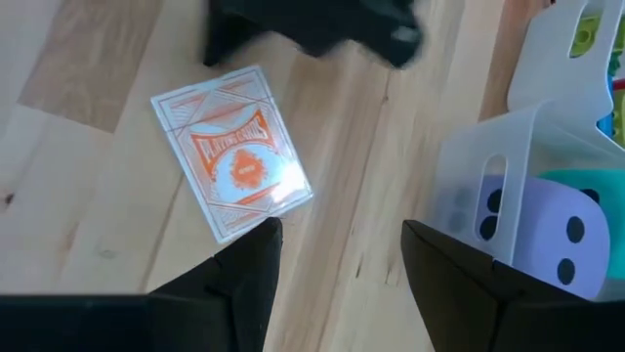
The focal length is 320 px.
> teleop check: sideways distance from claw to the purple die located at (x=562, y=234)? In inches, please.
right: 5.7
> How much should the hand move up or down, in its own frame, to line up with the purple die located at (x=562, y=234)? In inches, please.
down: 1.8
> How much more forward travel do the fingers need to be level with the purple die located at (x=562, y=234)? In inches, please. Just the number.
3.0
